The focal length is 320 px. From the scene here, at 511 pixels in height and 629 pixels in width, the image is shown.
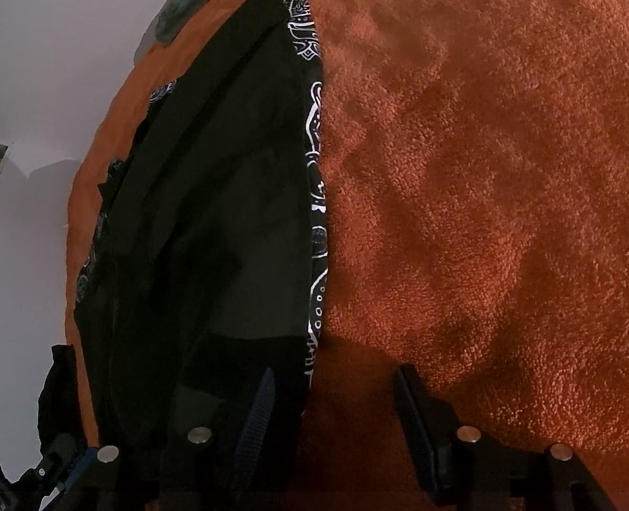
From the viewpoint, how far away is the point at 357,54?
175 mm

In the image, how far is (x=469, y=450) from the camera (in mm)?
59

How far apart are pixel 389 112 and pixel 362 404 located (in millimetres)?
143

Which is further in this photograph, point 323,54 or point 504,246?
point 323,54

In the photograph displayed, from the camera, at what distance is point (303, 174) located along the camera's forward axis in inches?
6.52

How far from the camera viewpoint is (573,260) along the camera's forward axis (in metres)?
0.083

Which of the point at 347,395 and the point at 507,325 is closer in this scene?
the point at 507,325

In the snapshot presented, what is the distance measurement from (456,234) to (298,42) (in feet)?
0.580

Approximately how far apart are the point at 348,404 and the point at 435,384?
0.043m

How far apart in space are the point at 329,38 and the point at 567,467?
268 millimetres

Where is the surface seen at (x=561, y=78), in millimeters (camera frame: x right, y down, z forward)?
(103, -81, 90)

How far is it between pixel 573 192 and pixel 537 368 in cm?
6.6

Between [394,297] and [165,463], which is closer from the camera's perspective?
[165,463]

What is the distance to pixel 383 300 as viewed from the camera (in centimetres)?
13.2

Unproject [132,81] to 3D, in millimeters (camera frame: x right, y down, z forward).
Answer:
(-495, -482, 665)

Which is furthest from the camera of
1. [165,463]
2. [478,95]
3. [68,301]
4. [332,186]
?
[68,301]

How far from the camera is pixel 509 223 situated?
103mm

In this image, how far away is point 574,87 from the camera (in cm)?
8.6

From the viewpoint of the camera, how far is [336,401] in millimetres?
137

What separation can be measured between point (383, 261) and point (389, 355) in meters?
0.040

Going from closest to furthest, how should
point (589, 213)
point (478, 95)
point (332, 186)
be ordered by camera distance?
point (589, 213) < point (478, 95) < point (332, 186)

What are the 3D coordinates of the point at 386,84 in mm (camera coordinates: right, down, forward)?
(38, -96, 155)

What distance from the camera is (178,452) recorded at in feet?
0.206
